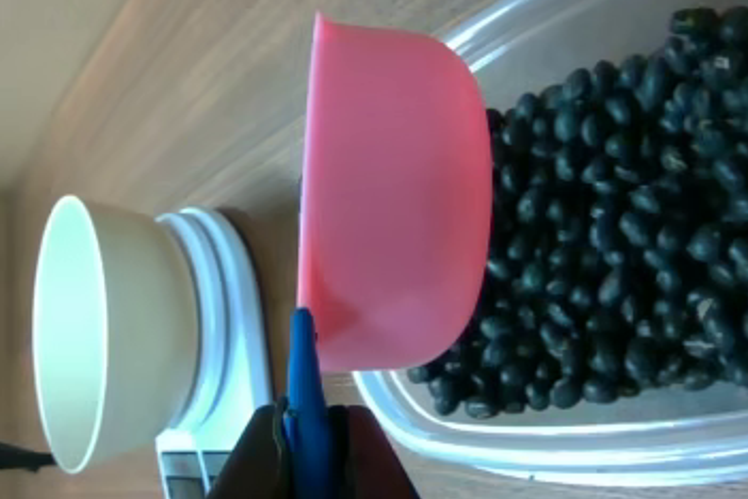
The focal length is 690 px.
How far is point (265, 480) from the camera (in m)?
0.070
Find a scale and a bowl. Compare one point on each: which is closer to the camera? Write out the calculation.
Scale: pixel (231, 389), depth ≈ 40.7 cm
Bowl: pixel (114, 327), depth ≈ 35.8 cm
Comparison: 35.8 < 40.7
Closer: bowl
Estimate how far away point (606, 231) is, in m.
0.185
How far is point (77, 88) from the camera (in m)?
0.803
